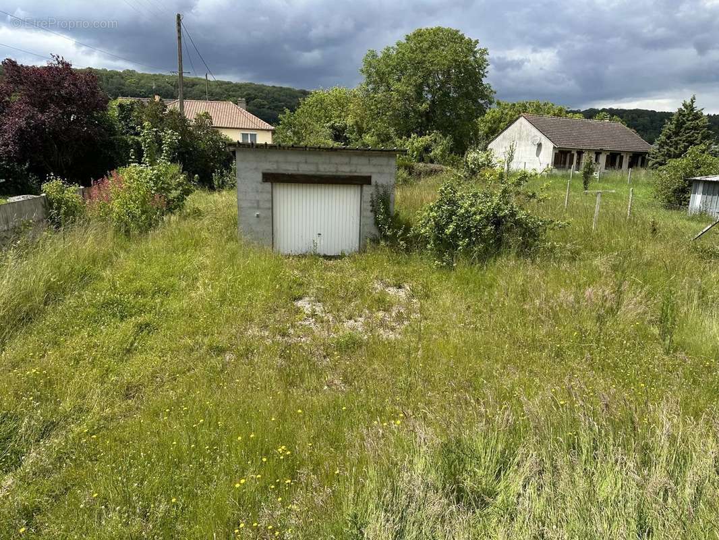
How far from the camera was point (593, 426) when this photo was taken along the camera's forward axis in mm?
3174

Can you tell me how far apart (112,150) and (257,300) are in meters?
17.5

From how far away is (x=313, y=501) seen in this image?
9.66 feet

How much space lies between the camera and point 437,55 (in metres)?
35.9

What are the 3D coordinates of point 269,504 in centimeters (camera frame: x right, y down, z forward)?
(-66, 173, 304)

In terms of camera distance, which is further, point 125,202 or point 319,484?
point 125,202

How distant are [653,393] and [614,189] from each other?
2237 cm

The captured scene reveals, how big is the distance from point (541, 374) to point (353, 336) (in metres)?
2.50

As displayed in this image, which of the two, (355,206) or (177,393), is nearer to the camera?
(177,393)

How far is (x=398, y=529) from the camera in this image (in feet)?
8.04

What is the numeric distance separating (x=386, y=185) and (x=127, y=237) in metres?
6.62

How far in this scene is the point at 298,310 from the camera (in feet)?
23.5

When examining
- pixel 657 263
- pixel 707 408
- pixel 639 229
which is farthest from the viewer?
pixel 639 229

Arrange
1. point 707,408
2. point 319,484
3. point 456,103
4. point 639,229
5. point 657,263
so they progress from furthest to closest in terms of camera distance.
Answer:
point 456,103
point 639,229
point 657,263
point 707,408
point 319,484

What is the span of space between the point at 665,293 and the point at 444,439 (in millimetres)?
5933

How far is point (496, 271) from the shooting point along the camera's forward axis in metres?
8.35

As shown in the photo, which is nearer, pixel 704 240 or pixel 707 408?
pixel 707 408

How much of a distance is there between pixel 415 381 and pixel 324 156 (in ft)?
23.4

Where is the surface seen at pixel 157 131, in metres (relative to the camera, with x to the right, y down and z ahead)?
(-9.36, -6.42, 19.11)

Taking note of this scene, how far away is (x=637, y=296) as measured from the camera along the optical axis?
673cm

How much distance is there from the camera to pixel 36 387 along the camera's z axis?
4.52 metres

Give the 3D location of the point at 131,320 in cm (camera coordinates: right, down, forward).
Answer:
(-347, 78, 629)

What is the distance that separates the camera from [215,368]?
511 centimetres
